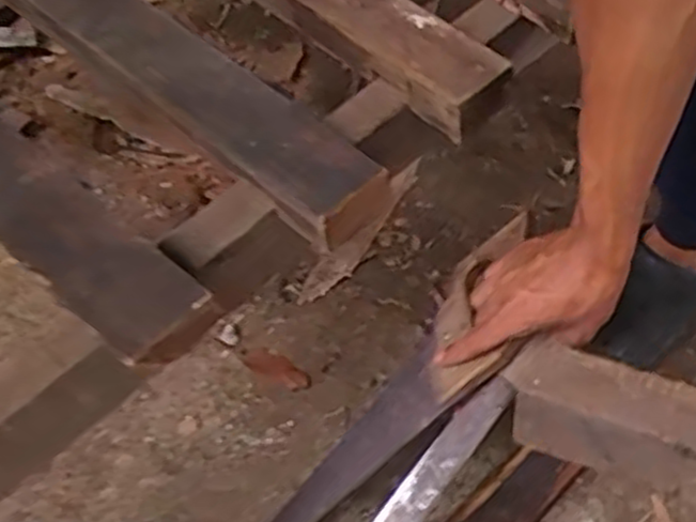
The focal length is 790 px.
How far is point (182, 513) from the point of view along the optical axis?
724 millimetres

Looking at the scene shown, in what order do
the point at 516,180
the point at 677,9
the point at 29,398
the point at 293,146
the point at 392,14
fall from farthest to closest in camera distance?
the point at 516,180 > the point at 392,14 > the point at 293,146 > the point at 29,398 > the point at 677,9

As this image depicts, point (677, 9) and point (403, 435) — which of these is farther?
point (403, 435)

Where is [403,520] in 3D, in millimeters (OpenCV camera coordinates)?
(43, 199, 598)

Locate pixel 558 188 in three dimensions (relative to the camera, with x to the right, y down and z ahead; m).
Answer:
(0.248, -0.086, 0.907)

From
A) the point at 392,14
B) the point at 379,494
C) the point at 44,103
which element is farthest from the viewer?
the point at 44,103

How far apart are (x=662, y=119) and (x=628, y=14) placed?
0.08 metres

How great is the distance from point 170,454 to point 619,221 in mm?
474

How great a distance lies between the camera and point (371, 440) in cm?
62.3

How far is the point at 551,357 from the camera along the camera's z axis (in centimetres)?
47.9

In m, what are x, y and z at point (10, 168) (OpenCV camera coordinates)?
(-0.211, -0.058, 0.557)

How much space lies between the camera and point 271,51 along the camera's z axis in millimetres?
1089

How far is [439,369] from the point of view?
59.6cm

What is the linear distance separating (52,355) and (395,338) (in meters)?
0.37

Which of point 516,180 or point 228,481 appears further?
point 516,180

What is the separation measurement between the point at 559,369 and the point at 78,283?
289 millimetres

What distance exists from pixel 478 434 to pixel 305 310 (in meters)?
0.29

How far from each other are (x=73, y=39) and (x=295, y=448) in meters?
0.39

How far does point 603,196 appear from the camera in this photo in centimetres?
47.0

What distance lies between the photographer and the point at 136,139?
3.352 feet

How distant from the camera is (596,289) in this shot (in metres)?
0.52

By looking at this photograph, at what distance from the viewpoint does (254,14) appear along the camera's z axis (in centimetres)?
113.4

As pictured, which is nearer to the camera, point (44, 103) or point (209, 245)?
point (209, 245)
